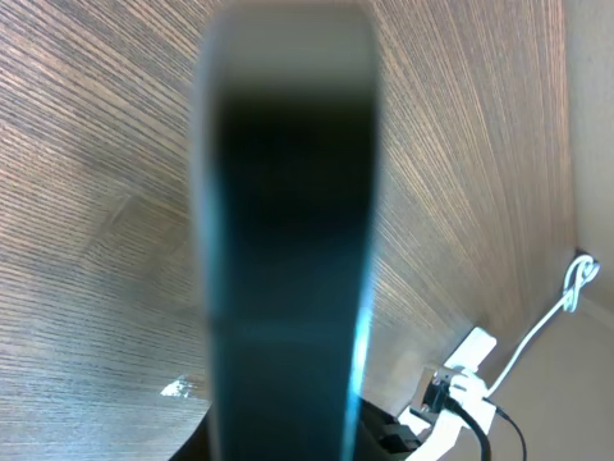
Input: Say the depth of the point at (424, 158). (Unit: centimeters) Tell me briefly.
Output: Looks like 30.2cm.
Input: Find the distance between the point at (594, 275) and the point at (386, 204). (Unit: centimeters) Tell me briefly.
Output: 63.7cm
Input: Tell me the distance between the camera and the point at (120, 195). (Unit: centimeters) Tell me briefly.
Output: I'd estimate 17.7cm.
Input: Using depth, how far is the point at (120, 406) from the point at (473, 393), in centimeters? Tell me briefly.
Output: It comes to 23.6cm.
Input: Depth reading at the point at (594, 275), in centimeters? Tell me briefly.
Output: That's 74.7cm.
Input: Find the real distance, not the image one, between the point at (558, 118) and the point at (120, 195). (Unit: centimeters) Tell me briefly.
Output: Roughly 40.3cm in a straight line.
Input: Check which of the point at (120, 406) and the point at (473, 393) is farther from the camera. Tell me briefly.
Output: Probably the point at (473, 393).
